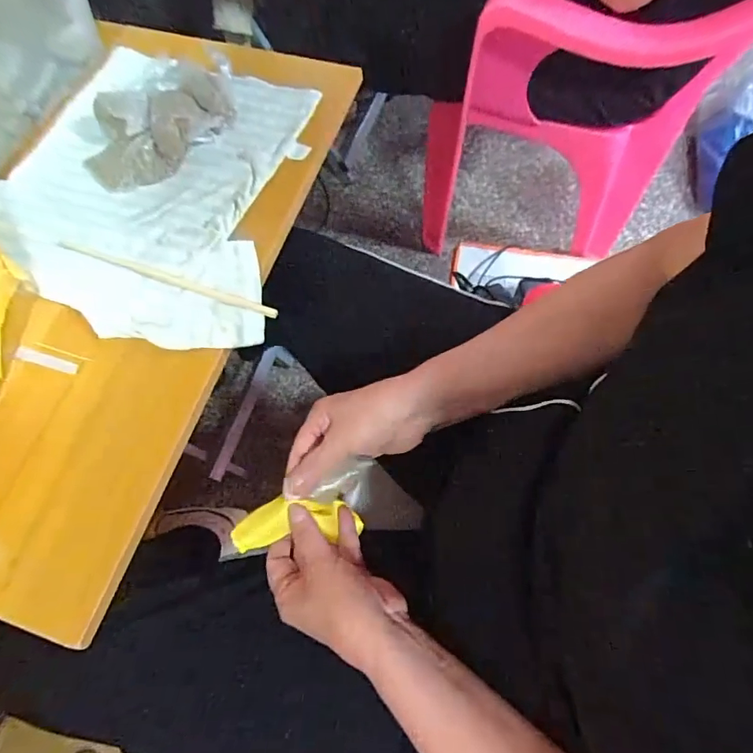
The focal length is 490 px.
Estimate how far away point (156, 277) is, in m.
0.426
